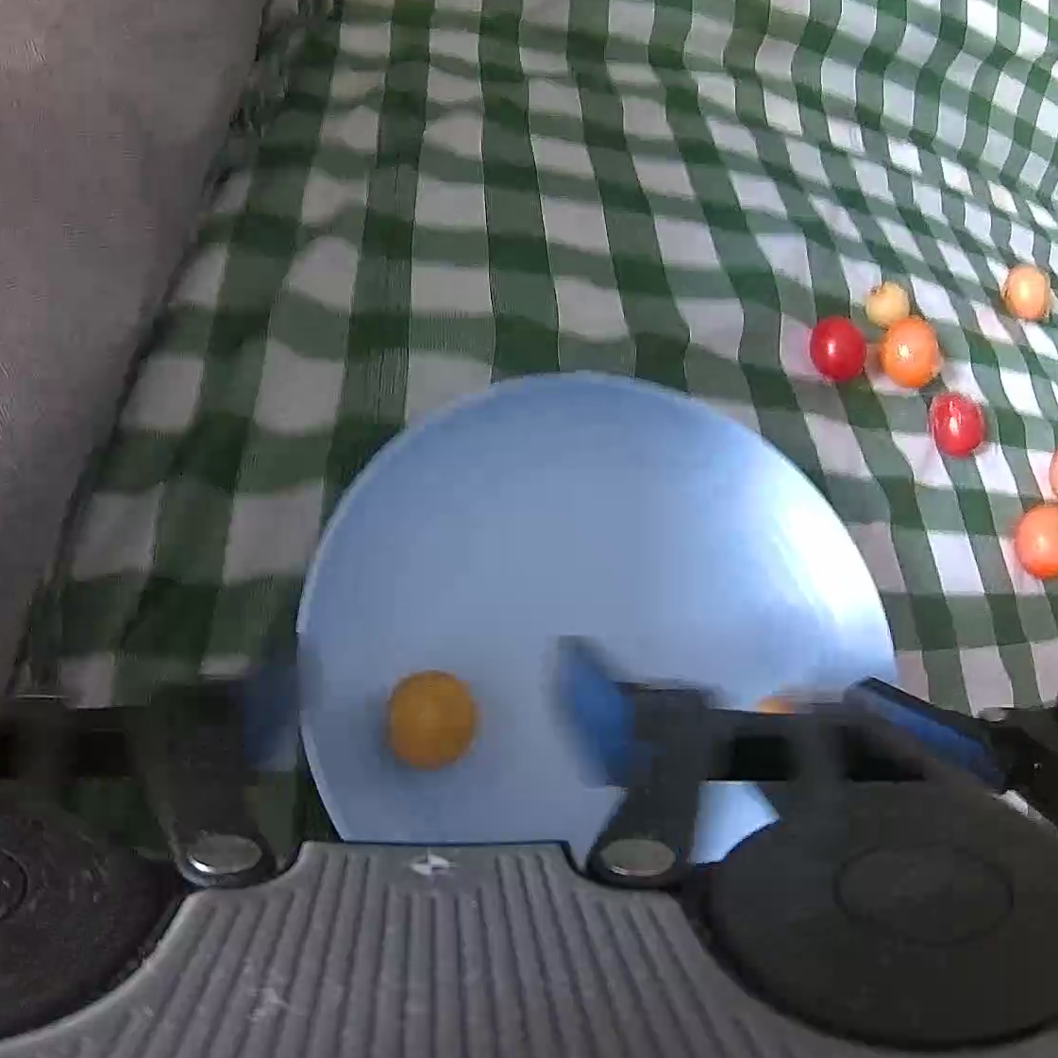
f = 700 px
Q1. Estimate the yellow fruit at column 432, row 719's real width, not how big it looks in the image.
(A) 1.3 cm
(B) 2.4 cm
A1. B

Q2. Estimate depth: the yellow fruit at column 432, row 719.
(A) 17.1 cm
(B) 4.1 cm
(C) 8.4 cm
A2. A

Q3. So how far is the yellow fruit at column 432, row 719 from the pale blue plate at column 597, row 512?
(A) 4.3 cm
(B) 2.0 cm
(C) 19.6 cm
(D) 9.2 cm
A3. D

